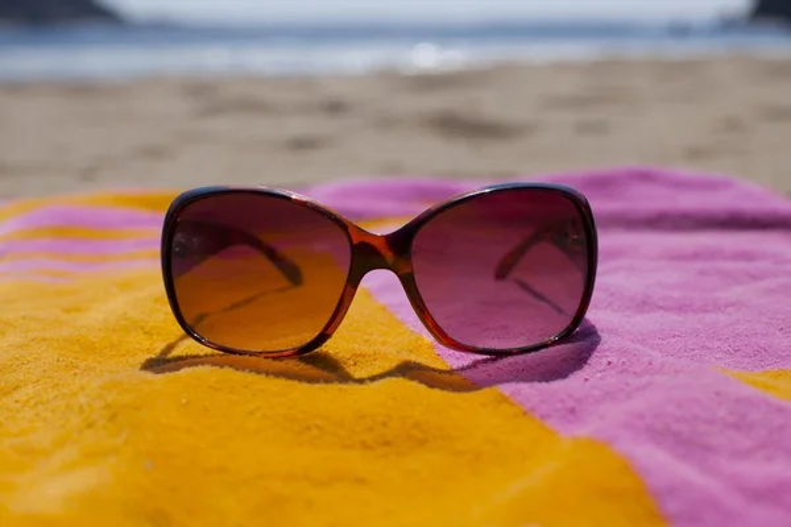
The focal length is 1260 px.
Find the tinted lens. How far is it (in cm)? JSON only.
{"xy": [257, 270], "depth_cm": 43.6}
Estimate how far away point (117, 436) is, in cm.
35.8
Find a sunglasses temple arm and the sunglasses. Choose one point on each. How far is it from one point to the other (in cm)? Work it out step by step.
Sunglasses temple arm: pixel (245, 240), depth: about 43.5 cm
Sunglasses: pixel (328, 254), depth: about 42.6 cm
Difference in the image plane: about 3.0 cm
Depth difference = 43.5 - 42.6 = 0.9 cm
Distance = sqrt(difference in the image plane^2 + depth difference^2) = sqrt(3.0^2 + 0.9^2) = 3.1 cm
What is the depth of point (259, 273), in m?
0.436
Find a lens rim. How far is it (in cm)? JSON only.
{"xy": [476, 195], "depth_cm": 42.3}
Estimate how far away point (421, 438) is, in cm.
36.6
